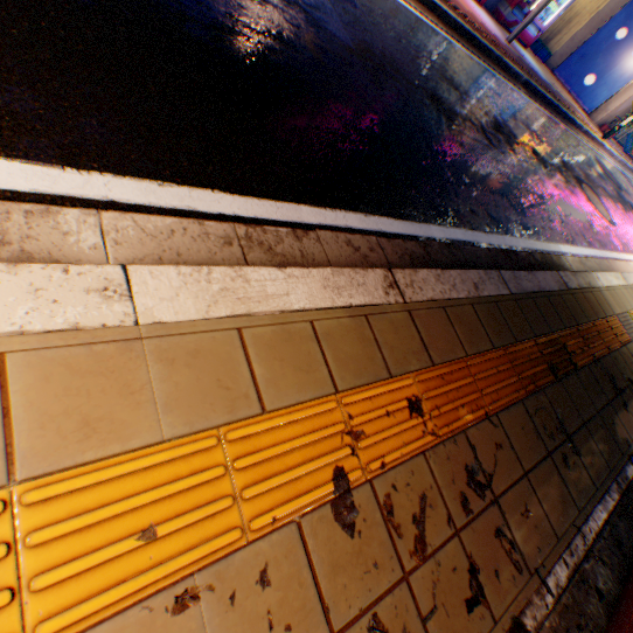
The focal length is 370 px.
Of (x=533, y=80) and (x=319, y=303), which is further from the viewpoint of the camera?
(x=533, y=80)

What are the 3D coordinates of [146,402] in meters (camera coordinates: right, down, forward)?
(-0.49, 0.25, 1.10)

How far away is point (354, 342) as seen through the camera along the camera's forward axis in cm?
170

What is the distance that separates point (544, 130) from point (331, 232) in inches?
393

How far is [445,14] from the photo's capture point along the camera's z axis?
302 inches

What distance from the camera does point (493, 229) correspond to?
13.2ft

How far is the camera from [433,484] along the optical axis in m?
1.58

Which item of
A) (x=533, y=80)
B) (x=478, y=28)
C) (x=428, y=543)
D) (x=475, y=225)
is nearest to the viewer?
(x=428, y=543)

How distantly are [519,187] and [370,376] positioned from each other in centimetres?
511

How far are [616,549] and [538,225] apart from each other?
13.7 feet

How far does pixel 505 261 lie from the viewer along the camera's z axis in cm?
374

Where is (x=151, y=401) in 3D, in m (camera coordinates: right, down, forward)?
(-0.48, 0.25, 1.11)

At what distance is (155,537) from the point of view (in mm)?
954

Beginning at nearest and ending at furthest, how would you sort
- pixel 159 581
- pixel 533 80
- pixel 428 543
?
pixel 159 581
pixel 428 543
pixel 533 80

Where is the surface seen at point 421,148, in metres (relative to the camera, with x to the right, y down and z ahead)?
(1.09, -1.75, 3.88)

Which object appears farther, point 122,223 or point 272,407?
point 122,223

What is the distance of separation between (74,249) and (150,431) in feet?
2.54

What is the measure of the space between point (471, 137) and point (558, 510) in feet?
15.9

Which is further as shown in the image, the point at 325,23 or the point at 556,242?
the point at 556,242

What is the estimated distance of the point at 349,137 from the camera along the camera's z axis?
3081 mm

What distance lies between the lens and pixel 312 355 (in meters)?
1.53

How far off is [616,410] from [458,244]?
190 cm

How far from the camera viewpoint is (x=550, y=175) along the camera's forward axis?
23.4 feet
